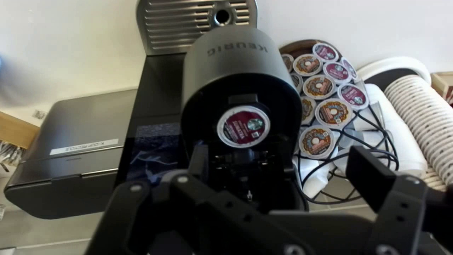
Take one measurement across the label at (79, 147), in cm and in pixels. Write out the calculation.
Real span ≈ 12.0 cm
Edge pixels: (50, 152), (118, 141)
Apparent span = sqrt((118 - 50)^2 + (152 - 141)^2) = 69 px
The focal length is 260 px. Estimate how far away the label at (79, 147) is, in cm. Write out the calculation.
Distance from the camera = focal length * real span / apparent span = 260 * 12.0 / 69 = 45.2 cm
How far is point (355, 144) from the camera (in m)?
0.39
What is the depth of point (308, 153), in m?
0.37
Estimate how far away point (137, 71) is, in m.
0.53
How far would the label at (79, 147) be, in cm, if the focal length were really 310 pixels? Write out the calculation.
Distance from the camera = focal length * real span / apparent span = 310 * 12.0 / 69 = 53.9 cm
